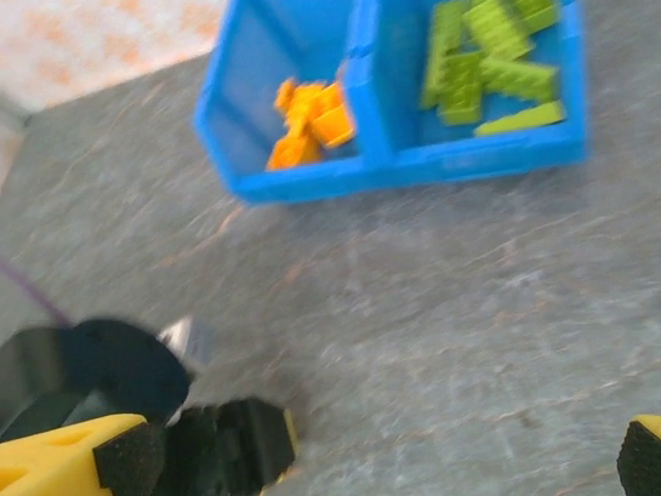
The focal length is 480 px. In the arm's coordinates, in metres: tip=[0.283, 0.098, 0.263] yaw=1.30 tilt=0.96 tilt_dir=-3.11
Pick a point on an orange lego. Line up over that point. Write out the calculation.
Orange lego: pixel (332, 124)
Where the gripper would land: (538, 468)
Gap right in the picture ≈ -0.138 m
Gap up in the picture ≈ 0.293 m
Picture right, in the arm's axes = (cos(yaw), sin(yaw)) = (cos(1.30), sin(1.30)) = (0.267, 0.964)
Picture up, in the arm's axes = (-sin(yaw), cos(yaw)) = (-0.964, 0.267)
Move = gap right × picture right + gap up × picture up = -0.138 × (0.267, 0.964) + 0.293 × (-0.964, 0.267) = (-0.319, -0.055) m
Goal = tip + move = (0.283, 0.098) + (-0.319, -0.055) = (-0.036, 0.043) m
Length of the move = √((-0.319)² + (-0.055)²) = 0.324 m
Lined up before the move (within 0.02 m)? 0.324 ≥ 0.02, so no
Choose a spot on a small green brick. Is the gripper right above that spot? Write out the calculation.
Small green brick: pixel (459, 108)
Where the gripper would land: (538, 468)
Gap right in the picture ≈ -0.025 m
Gap up in the picture ≈ 0.287 m
Picture right, in the arm's axes = (cos(yaw), sin(yaw)) = (cos(1.30), sin(1.30)) = (0.267, 0.964)
Picture up, in the arm's axes = (-sin(yaw), cos(yaw)) = (-0.964, 0.267)
Move = gap right × picture right + gap up × picture up = -0.025 × (0.267, 0.964) + 0.287 × (-0.964, 0.267) = (-0.283, 0.053) m
Goal = tip + move = (0.283, 0.098) + (-0.283, 0.053) = (0.000, 0.151) m
Length of the move = √((-0.283)² + 0.053²) = 0.288 m
Lined up (within 0.02 m)? 0.288 ≥ 0.02, so no
